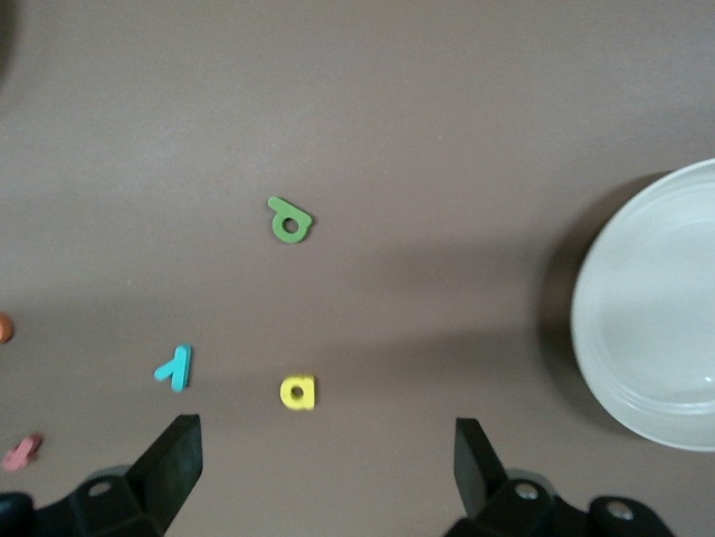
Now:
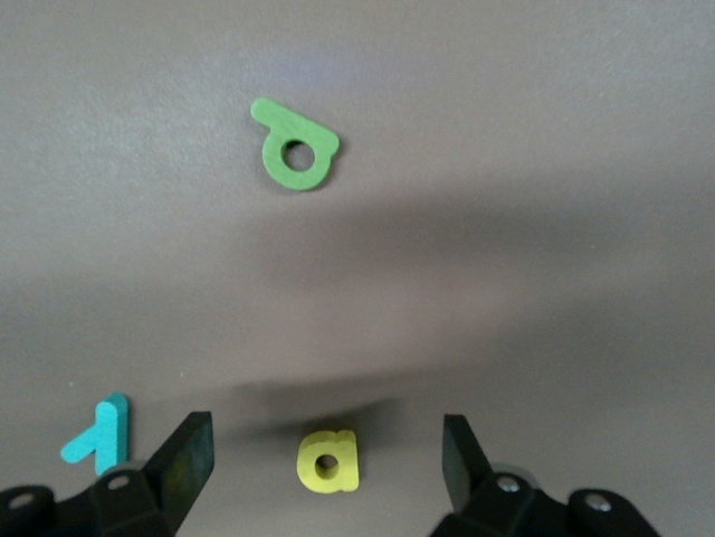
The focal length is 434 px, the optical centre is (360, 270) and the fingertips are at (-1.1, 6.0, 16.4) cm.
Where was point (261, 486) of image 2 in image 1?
[260, 402]
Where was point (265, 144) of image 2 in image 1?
[274, 219]
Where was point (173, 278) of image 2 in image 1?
[221, 284]
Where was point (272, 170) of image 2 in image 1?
[276, 232]
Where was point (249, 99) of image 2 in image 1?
[268, 195]
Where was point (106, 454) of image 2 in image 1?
[179, 375]
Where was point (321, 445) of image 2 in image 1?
[294, 380]
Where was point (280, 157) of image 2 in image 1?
[281, 225]
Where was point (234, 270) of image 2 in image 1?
[253, 282]
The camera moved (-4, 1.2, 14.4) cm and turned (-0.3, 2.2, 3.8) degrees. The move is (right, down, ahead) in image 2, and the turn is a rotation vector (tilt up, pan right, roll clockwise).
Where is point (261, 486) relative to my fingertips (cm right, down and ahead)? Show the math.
Match in image 1: (260, 402)
Lens distortion: small
Without the rotation = (260, 402) rotated by (0.3, -2.2, -3.8) degrees = (251, 408)
Parallax in y = 408 - 486 = -78 px
Pixels from centre = 408 - 270 = 138 px
Depth = (focal length × move down - pixels from centre × move ahead) / parallax = (434 × 1.2 - 138 × 14.4) / (-78) = (520.8 - 1987.2) / (-78) = -1466.4 / (-78) = 18.8 cm
Right of the camera = (x - centre x) × depth / focal length = (261 - 360) × 18.8 / 434 = -4.3 cm
Down from the camera = (y - centre y) × depth / focal length = (486 - 270) × 18.8 / 434 = 9.4 cm
Offset = (right, down, depth) - fingertips = (-4.3, 9.4, 18.8) - (-1.1, 6.0, 16.4) = (-3.2, 3.4, 2.4) cm
Is that point where the fingertips would close? no
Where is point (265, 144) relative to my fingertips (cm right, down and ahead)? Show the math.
Match in image 1: (274, 219)
Lens distortion: small
Without the rotation = (274, 219) rotated by (0.3, -2.2, -3.8) degrees = (253, 223)
Parallax in y = 223 - 144 = 79 px
Pixels from centre = 223 - 270 = -47 px
Depth = (focal length × move down - pixels from centre × move ahead) / parallax = (434 × 1.2 - (-47) × 14.4) / 79 = (520.8 - (-676.8)) / 79 = 1197.6 / 79 = 15.2 cm
Right of the camera = (x - centre x) × depth / focal length = (265 - 360) × 15.2 / 434 = -3.3 cm
Down from the camera = (y - centre y) × depth / focal length = (144 - 270) × 15.2 / 434 = -4.4 cm
Offset = (right, down, depth) - fingertips = (-3.3, -4.4, 15.2) - (-1.1, 6.0, 16.4) = (-2.2, -10.4, -1.2) cm
Is that point where the fingertips would close? no
